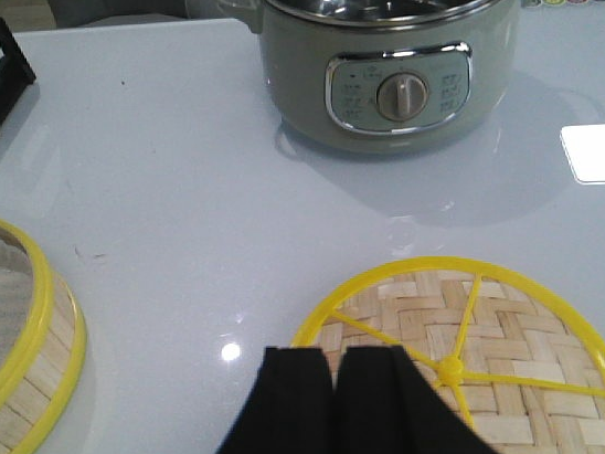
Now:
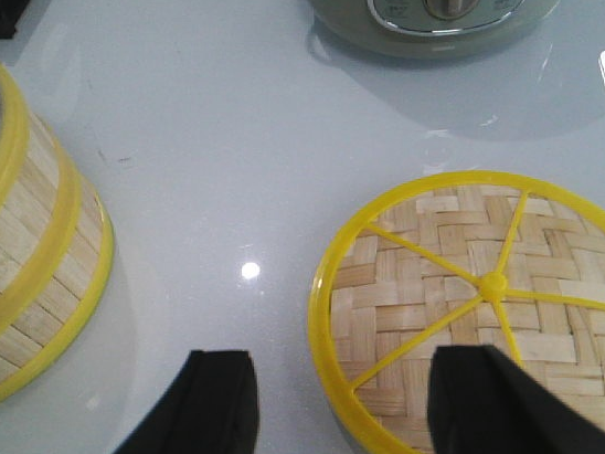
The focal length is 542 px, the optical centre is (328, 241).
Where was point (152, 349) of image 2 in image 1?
[122, 447]
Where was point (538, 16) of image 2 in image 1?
[482, 113]
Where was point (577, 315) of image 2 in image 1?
[532, 395]
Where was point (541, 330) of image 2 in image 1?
[498, 412]
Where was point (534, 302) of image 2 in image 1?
[491, 384]
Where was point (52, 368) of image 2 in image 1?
out of view
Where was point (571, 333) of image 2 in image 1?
[526, 413]
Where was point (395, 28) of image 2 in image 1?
[353, 129]
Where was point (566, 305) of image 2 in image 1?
[521, 386]
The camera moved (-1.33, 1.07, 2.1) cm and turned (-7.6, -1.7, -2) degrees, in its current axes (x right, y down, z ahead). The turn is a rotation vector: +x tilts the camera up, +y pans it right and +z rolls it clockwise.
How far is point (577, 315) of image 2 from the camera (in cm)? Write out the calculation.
Match in image 1: (532, 395)
Lens distortion: small
Corrected for the turn = (532, 395) rotated by (7.6, 1.7, 2) degrees = (540, 328)
Shift in x = 540 - 577 = -37 px
Pixels from centre = 540 - 328 = 212 px
Depth = (focal length · move right - pixels from centre · move ahead) / shift = (542 · (-1.33) - 212 · 2.1) / (-37) = (-720.86 - 445.2) / (-37) = -1166.06 / (-37) = 31.5 cm
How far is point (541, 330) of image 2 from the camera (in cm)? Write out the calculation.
Match in image 1: (498, 412)
Lens distortion: small
Corrected for the turn = (498, 412) rotated by (7.6, 1.7, 2) degrees = (505, 343)
Shift in x = 505 - 541 = -36 px
Pixels from centre = 505 - 328 = 177 px
Depth = (focal length · move right - pixels from centre · move ahead) / shift = (542 · (-1.33) - 177 · 2.1) / (-36) = (-720.86 - 371.7) / (-36) = -1092.56 / (-36) = 30.3 cm
